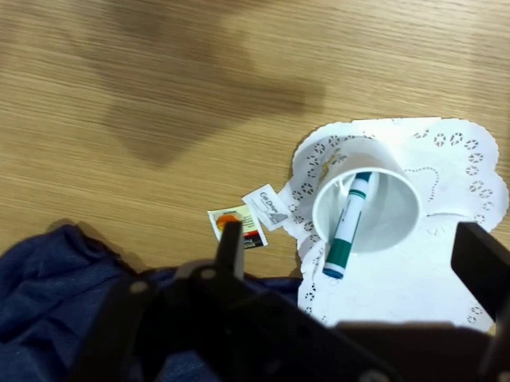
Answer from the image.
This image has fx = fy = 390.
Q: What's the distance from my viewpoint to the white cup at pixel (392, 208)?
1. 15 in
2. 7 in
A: 1. 15 in
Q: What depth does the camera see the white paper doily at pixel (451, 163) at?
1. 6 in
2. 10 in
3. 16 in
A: 3. 16 in
